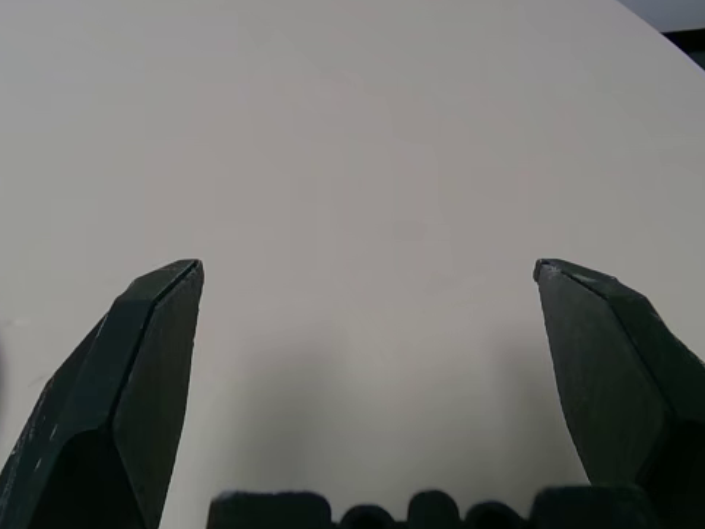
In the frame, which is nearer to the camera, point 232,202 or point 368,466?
point 368,466

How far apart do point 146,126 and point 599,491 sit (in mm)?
201

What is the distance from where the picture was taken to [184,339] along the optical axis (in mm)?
103

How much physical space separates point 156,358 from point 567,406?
2.95 inches

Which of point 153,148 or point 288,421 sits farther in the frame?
point 153,148

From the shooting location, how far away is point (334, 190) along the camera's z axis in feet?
0.633

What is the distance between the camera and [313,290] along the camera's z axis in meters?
0.166

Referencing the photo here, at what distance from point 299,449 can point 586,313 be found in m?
0.071

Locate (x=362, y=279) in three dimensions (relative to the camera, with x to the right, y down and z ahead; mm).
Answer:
(3, 4, 168)

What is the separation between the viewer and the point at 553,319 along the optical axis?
0.117 metres

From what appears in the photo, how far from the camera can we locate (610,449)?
3.69 inches

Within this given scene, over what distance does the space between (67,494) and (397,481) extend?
82 mm

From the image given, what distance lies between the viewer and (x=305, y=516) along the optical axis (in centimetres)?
6.4

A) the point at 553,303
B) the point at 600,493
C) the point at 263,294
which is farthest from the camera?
the point at 263,294

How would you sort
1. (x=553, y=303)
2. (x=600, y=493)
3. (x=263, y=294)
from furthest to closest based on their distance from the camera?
(x=263, y=294)
(x=553, y=303)
(x=600, y=493)

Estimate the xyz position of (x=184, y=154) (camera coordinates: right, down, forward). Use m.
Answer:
(-0.061, -0.040, 0.206)

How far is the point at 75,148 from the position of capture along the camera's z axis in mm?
209

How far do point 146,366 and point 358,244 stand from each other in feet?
0.335

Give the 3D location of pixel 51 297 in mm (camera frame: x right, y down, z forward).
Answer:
(-88, 10, 163)

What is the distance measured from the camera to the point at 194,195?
192mm

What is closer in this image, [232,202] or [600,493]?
[600,493]

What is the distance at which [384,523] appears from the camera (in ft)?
0.218

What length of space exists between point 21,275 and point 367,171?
11.5 cm
